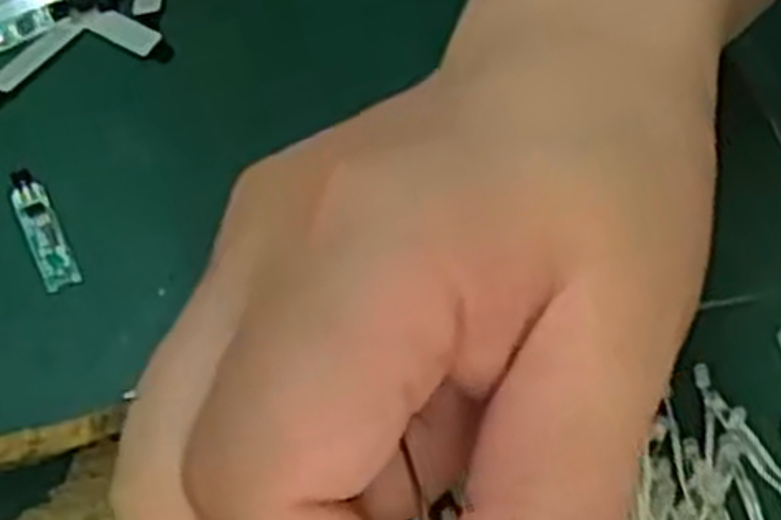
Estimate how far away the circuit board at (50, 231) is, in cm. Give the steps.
Edges: (16, 170), (65, 289)
Real size ≈ 3.3 cm
Size in pixels = √((65 − 16)² + (289 − 170)²) = 129 px
Focal length ≈ 1230 px
Distance = focal length × real size ÷ size in pixels = 1230 × 3.3 ÷ 129 = 31.5 cm
